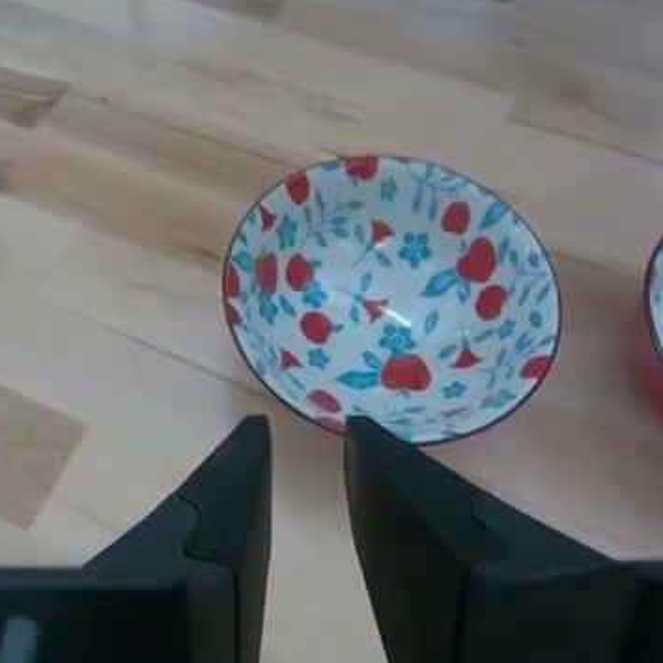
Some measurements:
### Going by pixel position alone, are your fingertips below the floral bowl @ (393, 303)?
Yes.

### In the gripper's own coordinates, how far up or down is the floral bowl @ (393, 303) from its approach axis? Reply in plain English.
The TCP, moving up or down in the tool frame to center on the floral bowl @ (393, 303), needs to go 2.5 cm down.

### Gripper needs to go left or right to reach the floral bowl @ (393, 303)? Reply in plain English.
To bring the tool in line with the floral bowl @ (393, 303), nudge it right.

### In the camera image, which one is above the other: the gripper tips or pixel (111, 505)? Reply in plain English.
In the camera image, the gripper tips are above pixel (111, 505).

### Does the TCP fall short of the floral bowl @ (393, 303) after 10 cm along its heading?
Yes.

